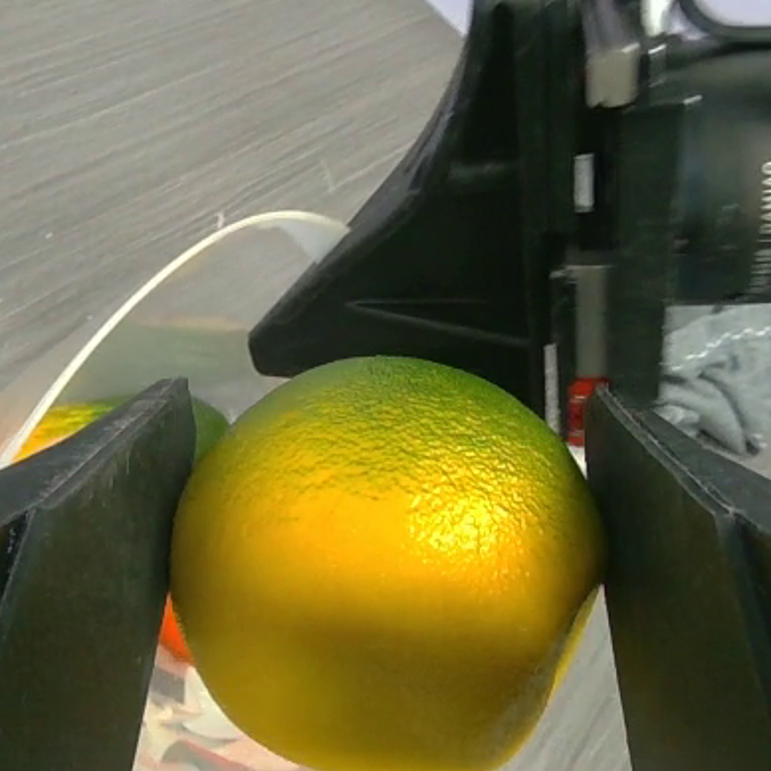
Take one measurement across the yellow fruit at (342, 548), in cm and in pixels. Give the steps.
Physical size: about 6.2 cm
Edges: (193, 473), (565, 660)
Size in the image = sqrt((565 - 193)^2 + (660 - 473)^2) = 416 px
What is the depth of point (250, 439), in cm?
11.7
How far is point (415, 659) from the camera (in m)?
0.101
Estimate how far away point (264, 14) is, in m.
0.614
